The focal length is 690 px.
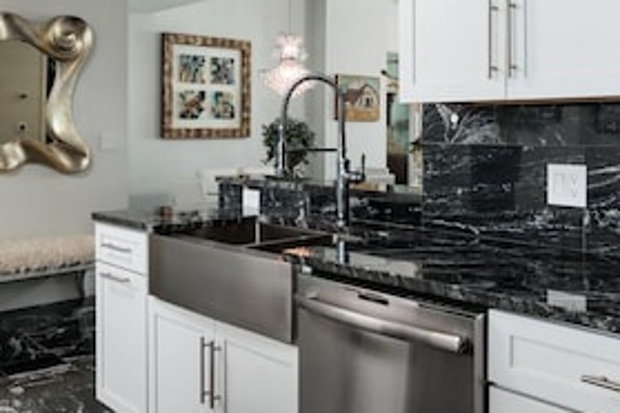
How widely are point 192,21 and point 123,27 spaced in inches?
71.0

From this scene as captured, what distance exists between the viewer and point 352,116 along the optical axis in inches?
296

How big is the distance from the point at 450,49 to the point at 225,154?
557cm

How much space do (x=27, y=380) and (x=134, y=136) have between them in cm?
355

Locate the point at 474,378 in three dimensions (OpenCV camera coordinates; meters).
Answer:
(0.37, 0.37, 1.56)

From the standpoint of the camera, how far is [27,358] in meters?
4.00

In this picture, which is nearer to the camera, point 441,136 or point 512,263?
point 512,263

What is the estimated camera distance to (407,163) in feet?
25.5

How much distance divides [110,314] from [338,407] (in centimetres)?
148

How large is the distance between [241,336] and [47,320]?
2.90m

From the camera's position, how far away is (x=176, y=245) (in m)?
2.53

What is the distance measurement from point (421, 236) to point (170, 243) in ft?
2.97

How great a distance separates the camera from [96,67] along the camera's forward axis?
530 centimetres

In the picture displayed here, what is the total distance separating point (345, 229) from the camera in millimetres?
2632

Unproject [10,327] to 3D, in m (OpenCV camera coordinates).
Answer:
(-1.89, 0.74, 4.63)

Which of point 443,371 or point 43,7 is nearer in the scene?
point 443,371

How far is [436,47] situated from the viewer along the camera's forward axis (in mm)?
2053

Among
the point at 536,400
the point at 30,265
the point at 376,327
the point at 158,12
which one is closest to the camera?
the point at 536,400

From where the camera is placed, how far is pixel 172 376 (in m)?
2.65

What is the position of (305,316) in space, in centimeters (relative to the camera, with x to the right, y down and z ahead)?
(-1, 30, 199)

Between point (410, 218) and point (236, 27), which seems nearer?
point (410, 218)

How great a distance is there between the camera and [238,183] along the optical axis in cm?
334

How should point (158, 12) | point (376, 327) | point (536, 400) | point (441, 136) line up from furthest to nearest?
point (158, 12)
point (441, 136)
point (376, 327)
point (536, 400)
